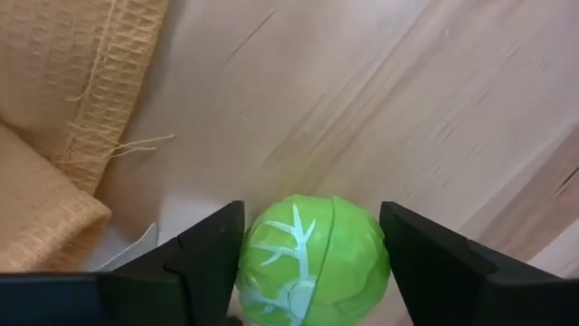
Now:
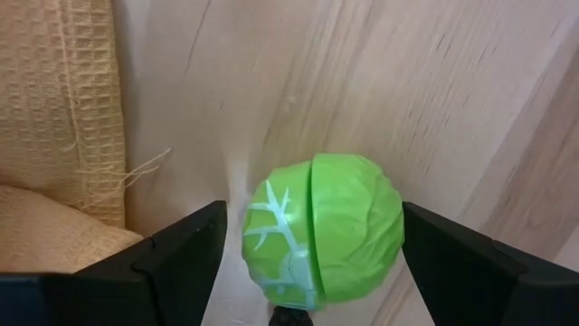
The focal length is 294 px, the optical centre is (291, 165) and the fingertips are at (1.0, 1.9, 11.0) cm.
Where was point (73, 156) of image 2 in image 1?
[73, 108]
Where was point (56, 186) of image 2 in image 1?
[37, 130]
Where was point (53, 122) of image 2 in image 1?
[69, 69]
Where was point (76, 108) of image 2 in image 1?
[99, 64]
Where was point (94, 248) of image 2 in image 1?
[61, 210]
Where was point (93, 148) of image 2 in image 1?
[98, 107]
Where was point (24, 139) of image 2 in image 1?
[30, 75]
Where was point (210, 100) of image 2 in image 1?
[232, 104]
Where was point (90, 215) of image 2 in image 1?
[63, 172]
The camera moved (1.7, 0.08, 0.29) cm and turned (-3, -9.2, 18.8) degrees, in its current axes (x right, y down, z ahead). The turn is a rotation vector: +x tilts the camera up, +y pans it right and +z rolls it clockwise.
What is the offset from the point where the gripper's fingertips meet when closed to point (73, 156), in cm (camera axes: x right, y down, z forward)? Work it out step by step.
Same point in image 1: (73, 108)
Lens distortion: small
With the camera's turn undone = (73, 108) rotated by (3, 9.2, -18.8) degrees = (129, 158)
Shift in x = 129 - 73 = 56 px
Pixels from centre = 129 - 291 = -162 px
Depth = (focal length * move right - pixels from centre * move ahead) / shift = (294 * 1.7 - (-162) * 0.29) / 56 = (499.8 - (-46.98)) / 56 = 546.78 / 56 = 9.8 cm
Right of the camera ≈ -7.4 cm
Down from the camera ≈ -0.3 cm
Offset = (right, down, depth) - fingertips = (-7.4, -0.3, 9.8) - (1.0, 1.9, 11.0) = (-8.4, -2.2, -1.2) cm
Would closing now pinch that exact spot? no
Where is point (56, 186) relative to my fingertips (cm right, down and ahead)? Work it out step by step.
Same point in image 1: (37, 130)
Lens distortion: small
With the camera's turn undone = (37, 130) rotated by (3, 9.2, -18.8) degrees = (109, 187)
Shift in x = 109 - 56 = 53 px
Pixels from centre = 109 - 291 = -182 px
Depth = (focal length * move right - pixels from centre * move ahead) / shift = (294 * 1.7 - (-182) * 0.29) / 53 = (499.8 - (-52.78)) / 53 = 552.58 / 53 = 10.4 cm
Right of the camera ≈ -8.5 cm
Down from the camera ≈ 0.7 cm
Offset = (right, down, depth) - fingertips = (-8.5, 0.7, 10.4) - (1.0, 1.9, 11.0) = (-9.5, -1.2, -0.6) cm
Would closing now pinch that exact spot? no
